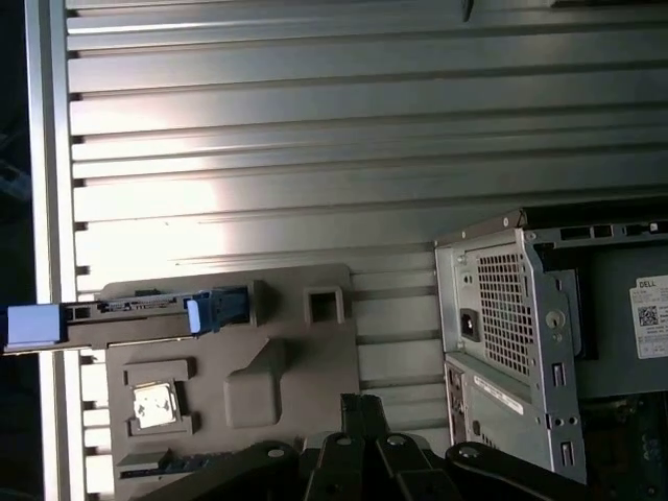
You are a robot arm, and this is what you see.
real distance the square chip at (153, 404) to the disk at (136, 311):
17 centimeters
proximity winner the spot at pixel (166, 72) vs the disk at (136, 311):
the disk at (136, 311)
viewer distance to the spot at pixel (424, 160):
38 centimeters
